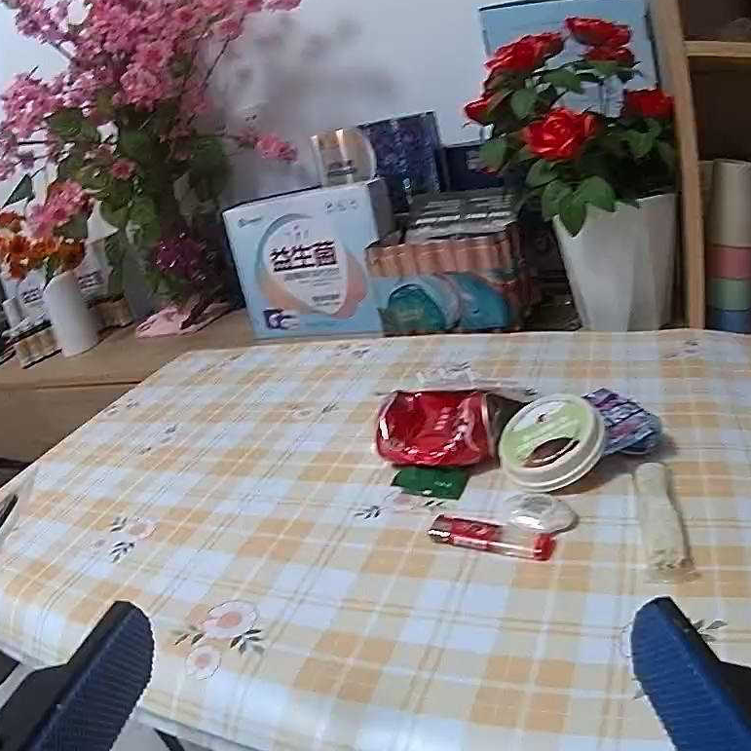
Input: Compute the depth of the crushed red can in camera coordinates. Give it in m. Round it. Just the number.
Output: 0.50
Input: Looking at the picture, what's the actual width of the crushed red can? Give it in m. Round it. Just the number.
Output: 0.10
